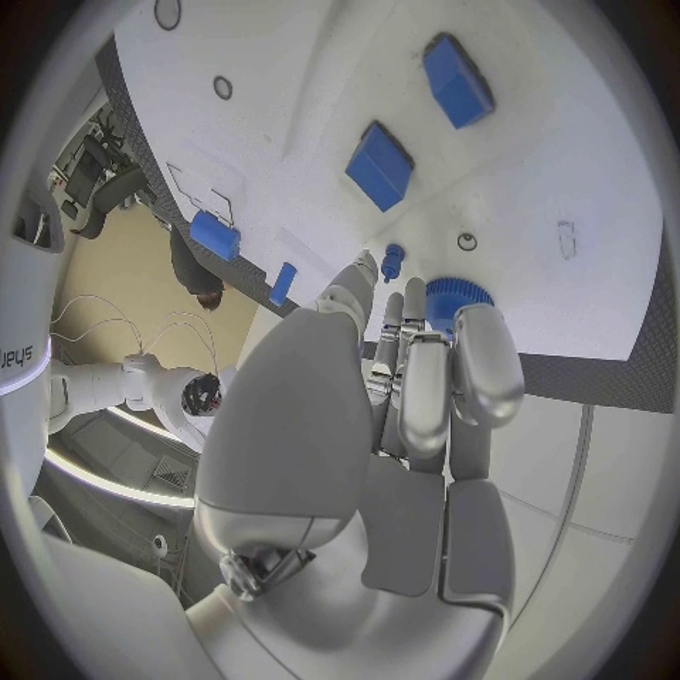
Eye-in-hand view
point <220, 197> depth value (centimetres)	11.3
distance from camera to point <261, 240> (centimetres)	19.9
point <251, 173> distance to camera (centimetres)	10.9
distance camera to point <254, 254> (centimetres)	24.5
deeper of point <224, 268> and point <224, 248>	point <224, 268>
